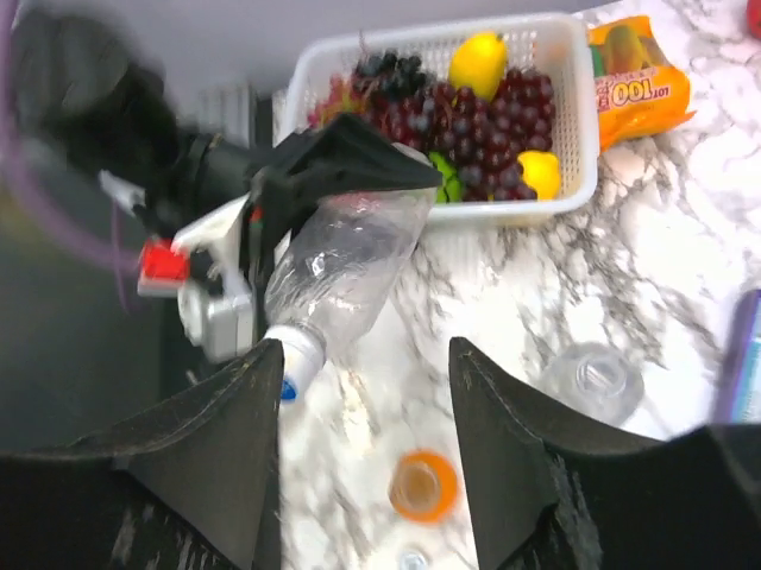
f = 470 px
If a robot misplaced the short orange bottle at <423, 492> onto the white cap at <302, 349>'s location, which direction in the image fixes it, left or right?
right
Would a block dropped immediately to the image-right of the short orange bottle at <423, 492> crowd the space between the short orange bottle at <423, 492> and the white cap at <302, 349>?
no
